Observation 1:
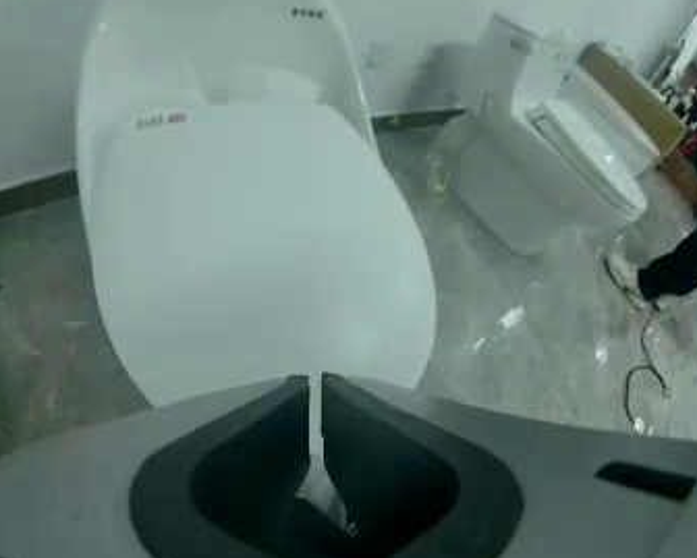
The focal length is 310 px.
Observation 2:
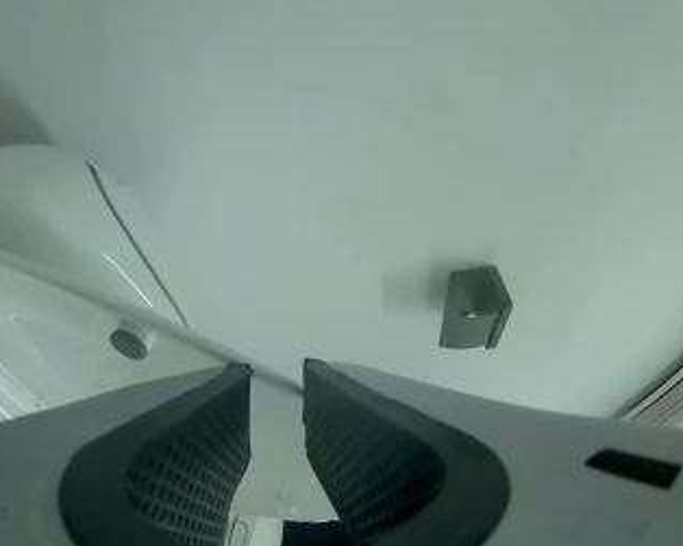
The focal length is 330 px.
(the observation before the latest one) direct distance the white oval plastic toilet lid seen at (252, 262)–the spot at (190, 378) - 12.4 centimetres.
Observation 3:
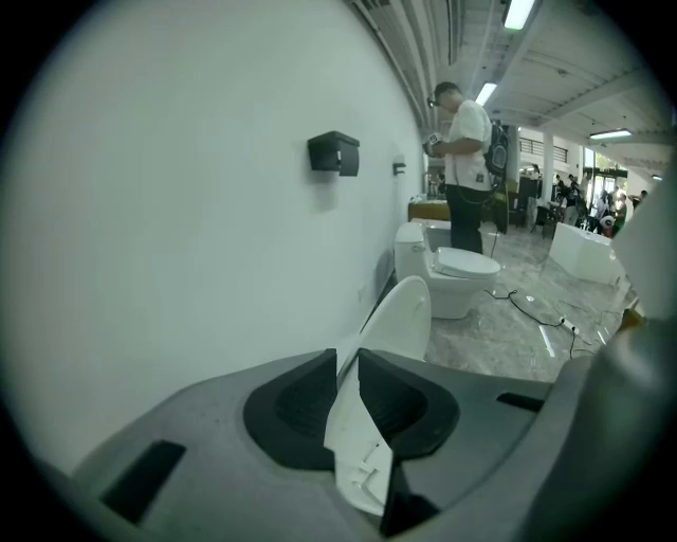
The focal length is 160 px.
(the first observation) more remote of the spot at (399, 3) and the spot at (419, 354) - The spot at (399, 3).
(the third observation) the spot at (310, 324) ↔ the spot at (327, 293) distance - 13.8 centimetres.
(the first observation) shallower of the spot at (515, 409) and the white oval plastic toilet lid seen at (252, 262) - The white oval plastic toilet lid seen at (252, 262).
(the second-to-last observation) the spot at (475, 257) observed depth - 67.5 centimetres.
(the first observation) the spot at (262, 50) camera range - 35.7 centimetres.
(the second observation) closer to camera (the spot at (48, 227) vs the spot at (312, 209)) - The spot at (48, 227).
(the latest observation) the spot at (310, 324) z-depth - 56.1 centimetres.
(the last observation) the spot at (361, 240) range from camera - 84.6 centimetres.
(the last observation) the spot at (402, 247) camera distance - 91.3 centimetres.
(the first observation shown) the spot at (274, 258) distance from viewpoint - 31.5 centimetres.
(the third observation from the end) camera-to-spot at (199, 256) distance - 28.4 centimetres.
